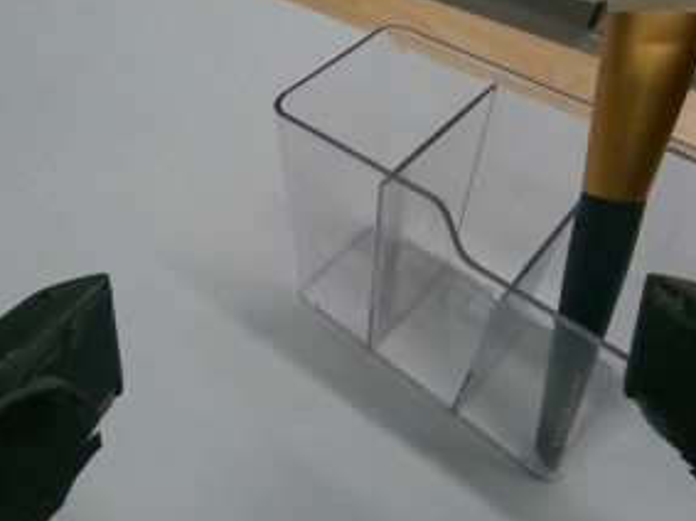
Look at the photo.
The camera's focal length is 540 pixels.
[request] What's the straight distance from the makeup brush near (598, 271) over to the spot at (616, 192)?
Options: 24 millimeters | 44 millimeters
[reply] 24 millimeters
[request] how far apart the spot at (362, 487) and the spot at (360, 465)
(in millimetres)
[reply] 8 millimeters.
[request] What's the distance to the makeup brush near (598, 271) from the camera position?
Options: 155 millimeters | 103 millimeters | 232 millimeters | 69 millimeters
[reply] 155 millimeters
[request] How do the spot at (677, 23) and the spot at (569, 104) compare, which is closer to the camera?
Options: the spot at (569, 104) | the spot at (677, 23)
[reply] the spot at (677, 23)
[request] I'd like the distance from the camera to the spot at (362, 487).
Options: 188 millimeters | 335 millimeters | 105 millimeters
[reply] 188 millimeters
[request] If you measured straight from the spot at (212, 438) to the spot at (569, 104) with a ruler, what would you get?
Options: 36 millimeters | 77 millimeters | 166 millimeters
[reply] 166 millimeters
[request] the depth at the spot at (360, 465)?
Options: 193 millimeters | 132 millimeters | 91 millimeters | 281 millimeters
[reply] 193 millimeters
[request] How far from the camera would you say the spot at (616, 192) is?
Options: 253 millimeters | 144 millimeters | 82 millimeters
[reply] 144 millimeters
